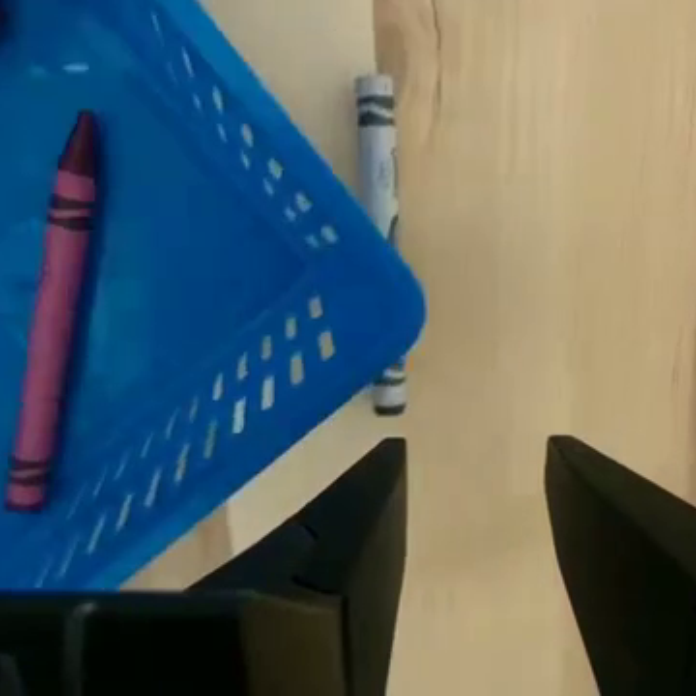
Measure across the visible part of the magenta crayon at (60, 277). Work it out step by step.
Real span: about 9.1 cm
Edges: (22, 511), (88, 112)
Apparent span = sqrt((88 - 22)^2 + (511 - 112)^2) = 404 px
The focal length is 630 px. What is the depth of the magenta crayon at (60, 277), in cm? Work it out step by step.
Distance = focal length * real span / apparent span = 630 * 9.1 / 404 = 14.2 cm
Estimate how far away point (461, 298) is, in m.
0.156
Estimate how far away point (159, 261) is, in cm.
14.2
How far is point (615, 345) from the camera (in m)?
0.166
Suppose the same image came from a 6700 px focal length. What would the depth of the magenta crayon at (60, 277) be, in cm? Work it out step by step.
Distance = focal length * real span / apparent span = 6700 * 9.1 / 404 = 150.9 cm
